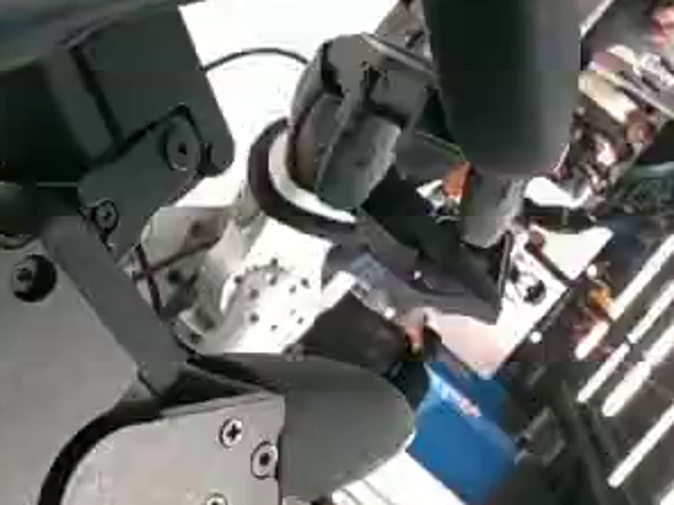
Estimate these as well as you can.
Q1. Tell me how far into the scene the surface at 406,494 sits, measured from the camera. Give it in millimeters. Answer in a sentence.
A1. The surface at 406,494 lies at roughly 4321 millimeters from the camera.

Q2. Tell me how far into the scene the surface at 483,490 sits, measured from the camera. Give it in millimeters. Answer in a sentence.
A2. The surface at 483,490 lies at roughly 4971 millimeters from the camera.

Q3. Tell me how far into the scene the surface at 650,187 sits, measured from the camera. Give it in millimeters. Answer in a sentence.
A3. The surface at 650,187 lies at roughly 4823 millimeters from the camera.

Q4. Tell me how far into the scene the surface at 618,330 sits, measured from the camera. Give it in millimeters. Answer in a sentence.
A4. The surface at 618,330 lies at roughly 4913 millimeters from the camera.

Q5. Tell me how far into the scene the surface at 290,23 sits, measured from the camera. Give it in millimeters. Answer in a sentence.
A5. The surface at 290,23 lies at roughly 562 millimeters from the camera.

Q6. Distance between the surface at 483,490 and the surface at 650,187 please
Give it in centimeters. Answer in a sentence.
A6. The distance of the surface at 483,490 from the surface at 650,187 is about 189.0 centimeters.

